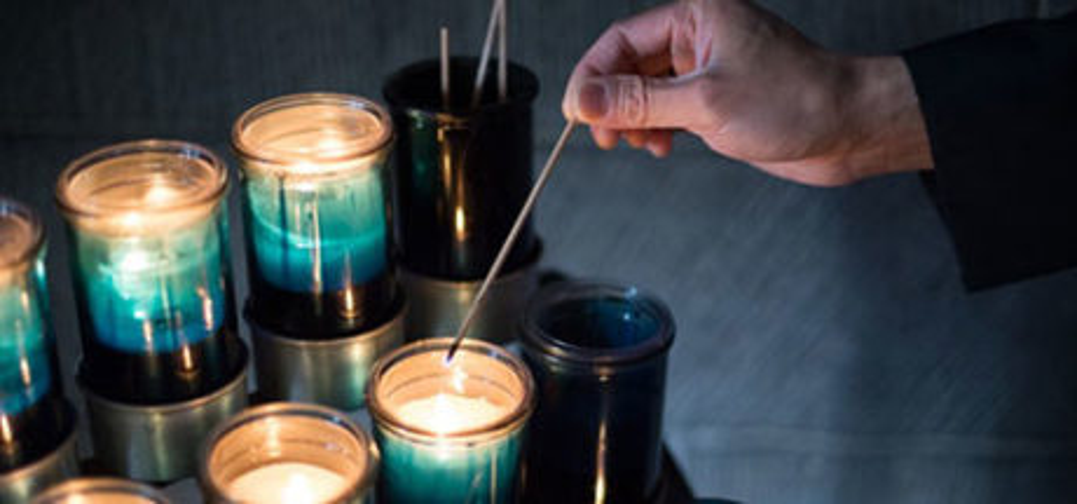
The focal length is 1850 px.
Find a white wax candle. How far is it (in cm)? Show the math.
Position in the image: (450, 413)
Edge pixels: (399, 413), (506, 411)
Apparent span = √((506 - 399)² + (413 - 411)²) = 107 px
Actual span ≈ 4.2 cm
Distance = focal length × actual span / apparent span = 1850 × 4.2 / 107 = 72.6 cm
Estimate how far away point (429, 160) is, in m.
0.779
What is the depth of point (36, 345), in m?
0.680
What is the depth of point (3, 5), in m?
0.953
